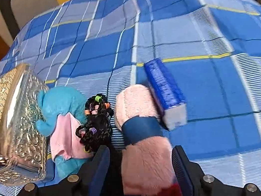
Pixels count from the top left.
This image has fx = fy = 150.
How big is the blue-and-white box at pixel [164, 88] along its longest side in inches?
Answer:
3.4 inches.
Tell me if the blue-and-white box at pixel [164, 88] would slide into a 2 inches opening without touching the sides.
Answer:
Yes.
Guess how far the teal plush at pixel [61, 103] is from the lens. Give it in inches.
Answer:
6.9 inches.
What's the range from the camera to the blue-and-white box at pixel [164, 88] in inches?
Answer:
6.2 inches.
